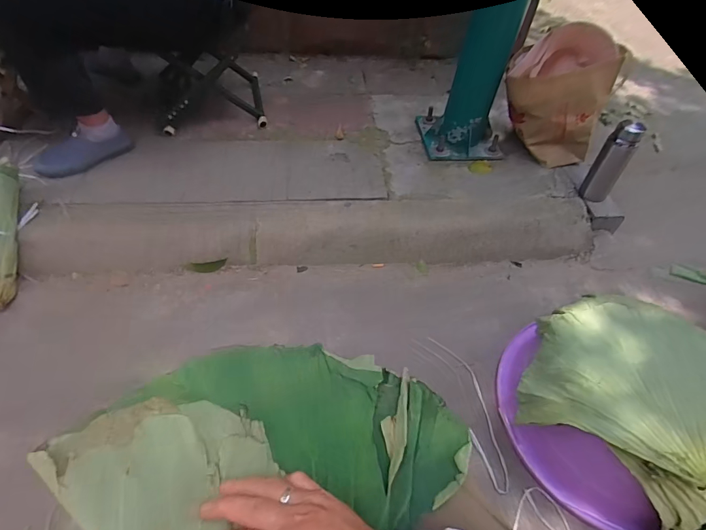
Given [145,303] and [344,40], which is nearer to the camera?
[145,303]

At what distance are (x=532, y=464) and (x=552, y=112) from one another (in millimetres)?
1002

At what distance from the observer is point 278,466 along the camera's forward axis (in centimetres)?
39.9

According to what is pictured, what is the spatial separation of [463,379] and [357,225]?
0.489 meters

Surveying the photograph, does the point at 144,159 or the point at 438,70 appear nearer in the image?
the point at 144,159

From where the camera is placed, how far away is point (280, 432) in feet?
1.397

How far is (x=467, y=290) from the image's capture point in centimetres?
115.1

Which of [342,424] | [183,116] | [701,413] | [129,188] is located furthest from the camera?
[183,116]

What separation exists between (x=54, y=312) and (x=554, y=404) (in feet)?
3.630

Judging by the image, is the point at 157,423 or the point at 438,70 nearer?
the point at 157,423

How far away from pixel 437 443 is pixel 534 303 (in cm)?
82.2

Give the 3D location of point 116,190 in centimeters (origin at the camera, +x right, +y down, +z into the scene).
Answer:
(-65.5, -20.7, 112.7)

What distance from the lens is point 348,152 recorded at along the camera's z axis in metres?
1.341

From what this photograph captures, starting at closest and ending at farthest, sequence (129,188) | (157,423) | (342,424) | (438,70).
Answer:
1. (157,423)
2. (342,424)
3. (129,188)
4. (438,70)

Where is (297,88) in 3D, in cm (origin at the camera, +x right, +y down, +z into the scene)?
(-22.0, -69.6, 160.3)

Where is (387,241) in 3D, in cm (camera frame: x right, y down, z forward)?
(10.0, -6.6, 116.3)

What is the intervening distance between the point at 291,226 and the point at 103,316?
0.516 metres

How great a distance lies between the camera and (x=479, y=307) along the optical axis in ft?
3.745

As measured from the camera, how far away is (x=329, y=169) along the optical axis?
4.138 feet

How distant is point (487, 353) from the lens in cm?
97.2

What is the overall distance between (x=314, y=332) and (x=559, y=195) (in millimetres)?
865

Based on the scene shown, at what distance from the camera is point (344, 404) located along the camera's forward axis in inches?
17.57

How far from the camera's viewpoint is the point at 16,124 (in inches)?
51.33
